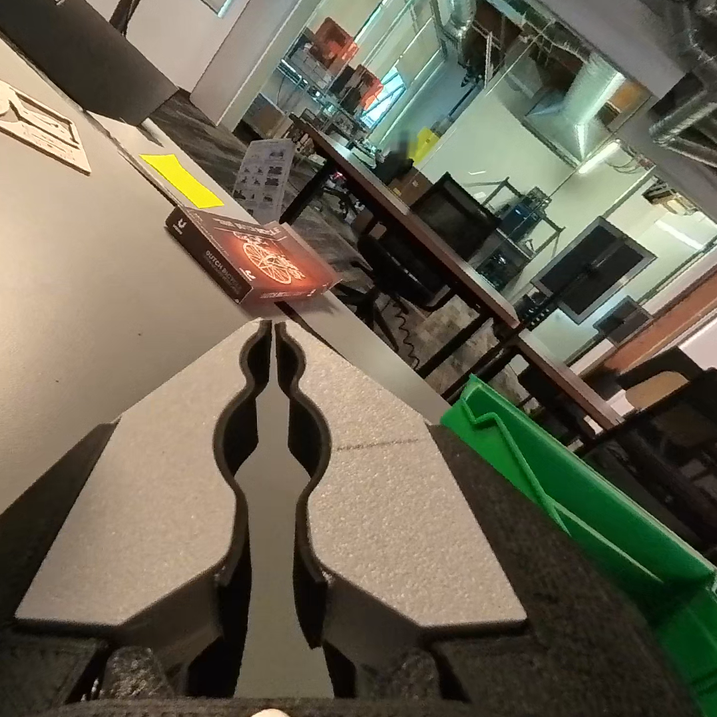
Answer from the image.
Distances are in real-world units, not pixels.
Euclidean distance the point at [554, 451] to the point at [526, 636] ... 23.2 cm
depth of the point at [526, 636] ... 6.6 cm
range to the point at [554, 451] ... 28.5 cm
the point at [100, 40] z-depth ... 57.7 cm
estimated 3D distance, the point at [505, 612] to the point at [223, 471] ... 4.5 cm
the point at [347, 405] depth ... 10.2 cm
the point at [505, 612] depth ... 6.8 cm
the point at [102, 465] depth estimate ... 8.1 cm
